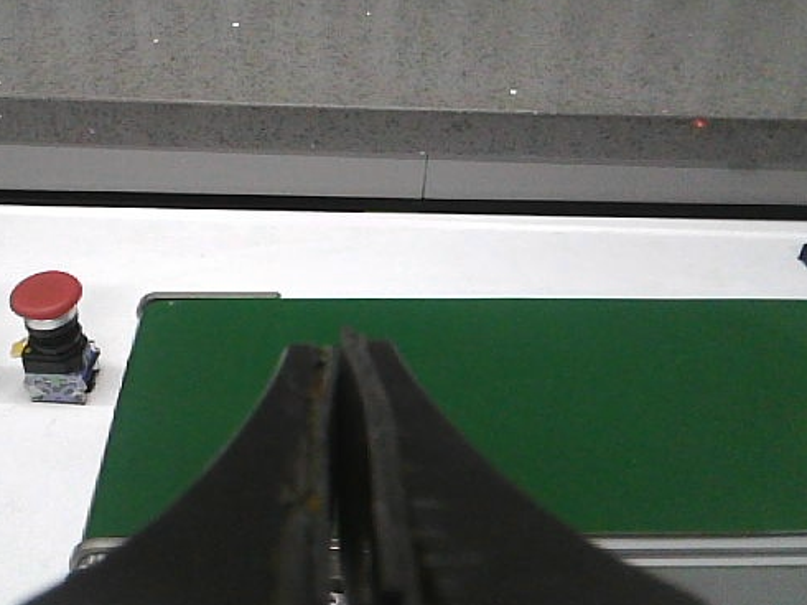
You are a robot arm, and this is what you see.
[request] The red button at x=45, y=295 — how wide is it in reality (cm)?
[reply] ~3.7 cm
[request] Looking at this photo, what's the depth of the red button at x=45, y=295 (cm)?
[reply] ~45.0 cm
